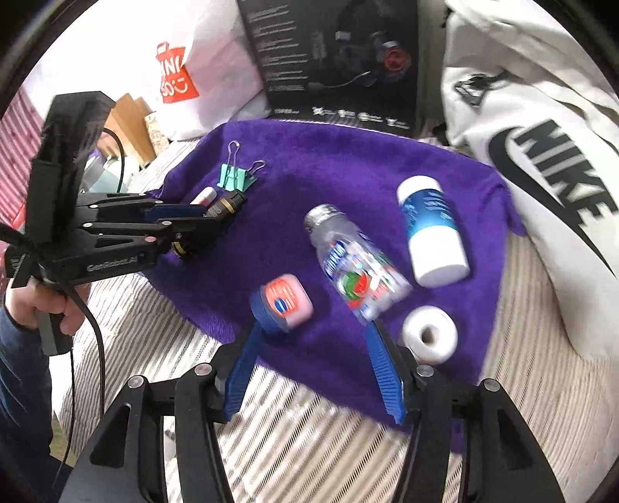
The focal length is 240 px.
Between the white tape roll seen at 430,336 and the blue-and-white bottle seen at 430,231, the distance is 6.3 centimeters.
In this image, the depth of the white tape roll seen at 430,336 is roughly 11.2 centimeters.
The small orange jar seen at 287,300 lies at roughly 14.6 centimeters from the camera.
The depth of the blue-and-white bottle seen at 430,231 is 13.4 centimeters.
